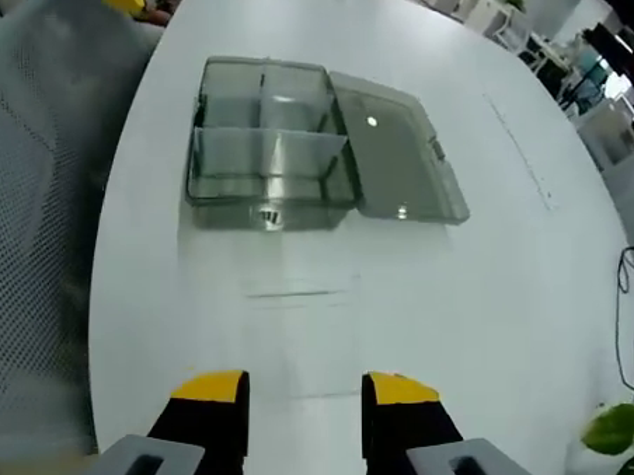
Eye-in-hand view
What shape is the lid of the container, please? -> Rectangular with rounded corners
Estimate the camera's range to the spot seen at column 303, row 160. Use centimetres. -> 23.0
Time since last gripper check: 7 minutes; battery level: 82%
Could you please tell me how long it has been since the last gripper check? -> 7 minutes
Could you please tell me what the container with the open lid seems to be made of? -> It seems to be made of clear, slightly tinted plastic.
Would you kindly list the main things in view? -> Open divided container, white table, gripper fingers, grey mesh surface, dark cable, green leaf-like object
What distance separates the spot at column 128, row 388 from the camera, in centimetres? -> 14.7
